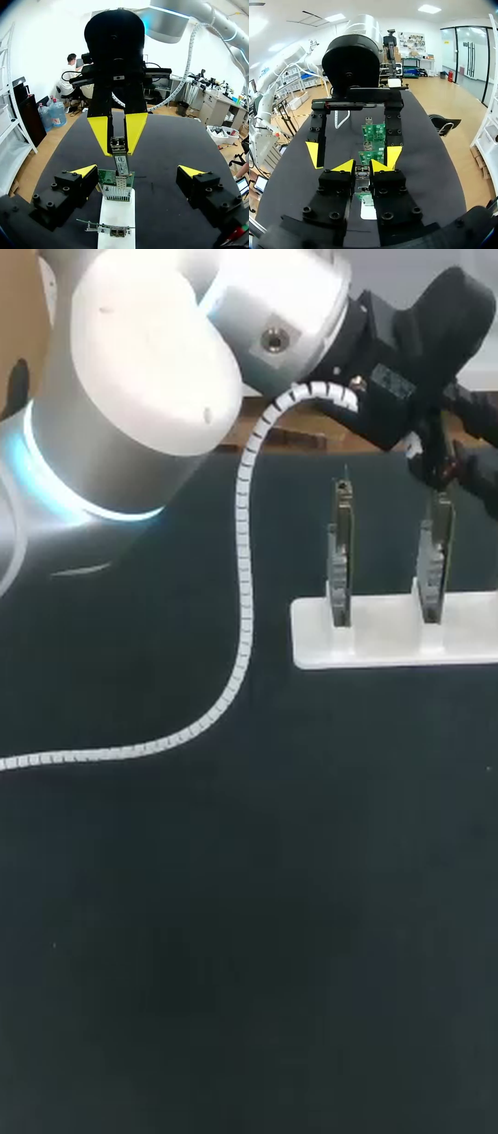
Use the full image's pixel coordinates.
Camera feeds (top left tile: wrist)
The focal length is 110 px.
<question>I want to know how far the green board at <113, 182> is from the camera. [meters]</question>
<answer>0.156 meters.</answer>
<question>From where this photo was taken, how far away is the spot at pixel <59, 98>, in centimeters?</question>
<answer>222.3 centimeters.</answer>
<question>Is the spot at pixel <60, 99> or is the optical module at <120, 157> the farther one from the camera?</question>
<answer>The spot at pixel <60, 99>.</answer>
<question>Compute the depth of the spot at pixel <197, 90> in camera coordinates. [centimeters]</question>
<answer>187.3 centimeters.</answer>
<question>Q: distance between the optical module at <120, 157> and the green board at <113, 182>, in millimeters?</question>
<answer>79 millimeters.</answer>
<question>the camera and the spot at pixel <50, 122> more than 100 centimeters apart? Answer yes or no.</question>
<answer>Yes.</answer>
